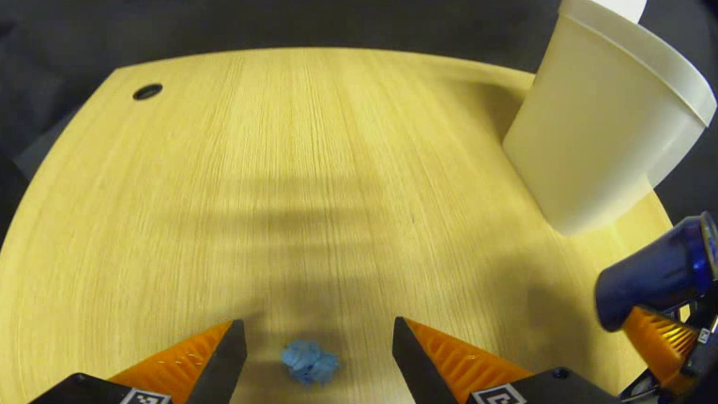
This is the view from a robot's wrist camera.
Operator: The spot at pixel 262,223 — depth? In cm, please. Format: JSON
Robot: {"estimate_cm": 23.7}
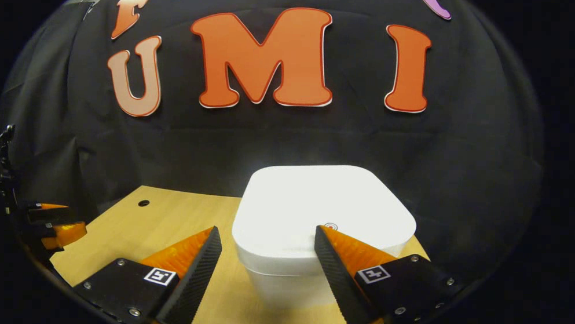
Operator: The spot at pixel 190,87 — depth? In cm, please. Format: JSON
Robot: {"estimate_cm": 40.4}
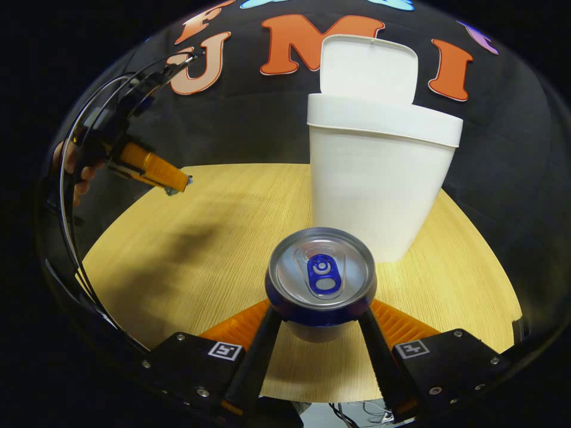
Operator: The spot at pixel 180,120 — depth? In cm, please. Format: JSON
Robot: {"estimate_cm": 99.0}
